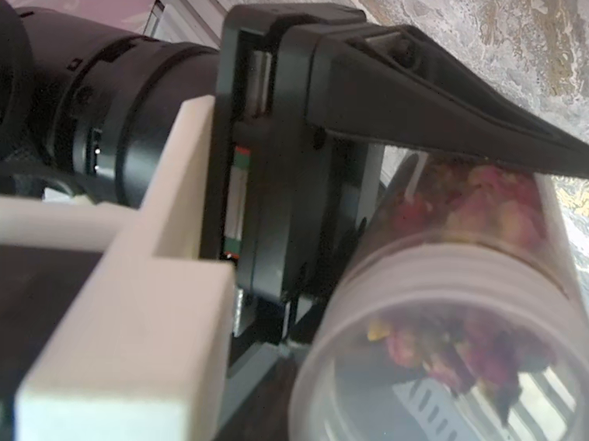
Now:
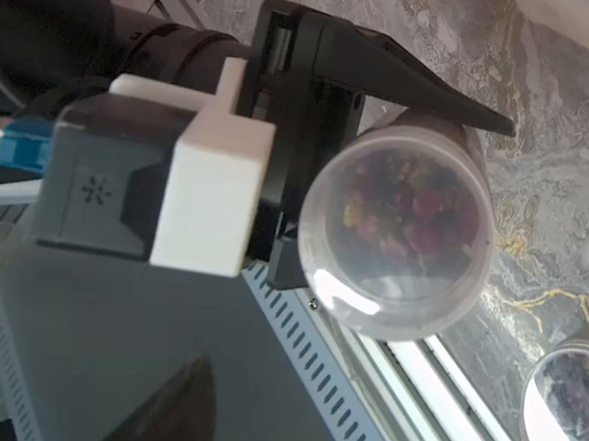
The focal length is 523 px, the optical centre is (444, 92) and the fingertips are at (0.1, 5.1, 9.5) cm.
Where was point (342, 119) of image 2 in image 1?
[358, 157]
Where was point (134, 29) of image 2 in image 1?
[75, 52]
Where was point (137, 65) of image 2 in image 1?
[78, 106]
